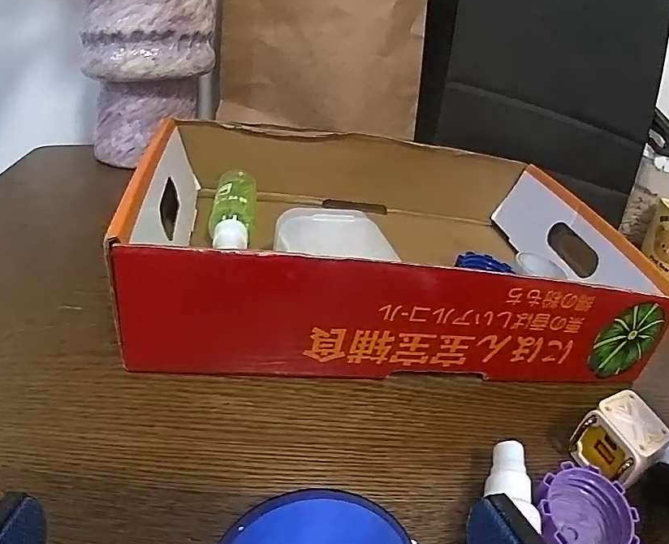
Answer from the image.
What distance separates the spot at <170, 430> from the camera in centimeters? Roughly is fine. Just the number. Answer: 19
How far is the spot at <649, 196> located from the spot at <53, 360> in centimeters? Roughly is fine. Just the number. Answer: 62
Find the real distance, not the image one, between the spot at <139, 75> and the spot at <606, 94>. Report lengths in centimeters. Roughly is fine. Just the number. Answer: 46
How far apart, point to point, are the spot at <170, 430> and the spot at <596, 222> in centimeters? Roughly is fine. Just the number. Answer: 33
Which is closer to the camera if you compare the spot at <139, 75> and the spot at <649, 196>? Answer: spot at <139, 75>
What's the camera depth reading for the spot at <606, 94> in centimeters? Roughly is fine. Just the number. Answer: 45
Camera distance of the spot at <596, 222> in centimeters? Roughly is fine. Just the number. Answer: 35
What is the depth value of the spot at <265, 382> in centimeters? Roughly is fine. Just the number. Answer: 23
